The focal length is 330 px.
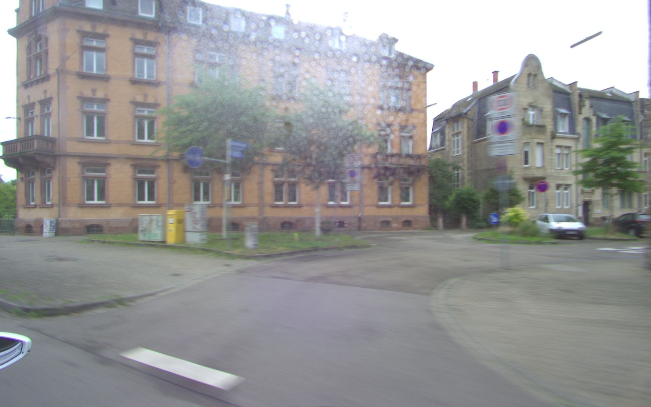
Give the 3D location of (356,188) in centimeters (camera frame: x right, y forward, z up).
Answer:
(131, 1422, 88)

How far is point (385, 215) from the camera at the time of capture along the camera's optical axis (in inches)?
1018

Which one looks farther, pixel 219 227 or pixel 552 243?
pixel 219 227

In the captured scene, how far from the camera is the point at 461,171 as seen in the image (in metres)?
35.6

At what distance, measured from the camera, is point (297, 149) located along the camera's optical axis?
582 inches

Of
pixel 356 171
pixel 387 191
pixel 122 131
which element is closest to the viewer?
pixel 356 171

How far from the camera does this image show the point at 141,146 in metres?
20.6

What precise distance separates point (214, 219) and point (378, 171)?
12130mm

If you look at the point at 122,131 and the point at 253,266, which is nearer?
the point at 253,266

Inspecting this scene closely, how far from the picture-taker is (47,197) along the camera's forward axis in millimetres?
20261

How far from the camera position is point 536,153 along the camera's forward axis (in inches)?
1194

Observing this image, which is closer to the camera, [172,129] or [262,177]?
[172,129]

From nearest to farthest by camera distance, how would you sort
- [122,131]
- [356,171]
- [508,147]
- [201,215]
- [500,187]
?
[508,147] < [201,215] < [356,171] < [122,131] < [500,187]

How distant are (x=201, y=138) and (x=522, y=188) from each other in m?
29.0

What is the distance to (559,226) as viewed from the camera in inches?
732

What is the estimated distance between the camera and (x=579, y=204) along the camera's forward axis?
32.7m

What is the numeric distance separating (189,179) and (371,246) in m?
13.4

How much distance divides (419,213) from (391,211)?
2593 mm

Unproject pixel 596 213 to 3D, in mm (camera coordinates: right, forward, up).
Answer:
(27147, 33431, -316)

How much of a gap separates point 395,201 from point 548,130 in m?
17.8

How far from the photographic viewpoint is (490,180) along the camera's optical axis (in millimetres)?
30510

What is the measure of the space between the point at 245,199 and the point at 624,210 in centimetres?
3850

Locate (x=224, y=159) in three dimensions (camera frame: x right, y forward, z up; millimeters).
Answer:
(-3963, 12964, 1859)
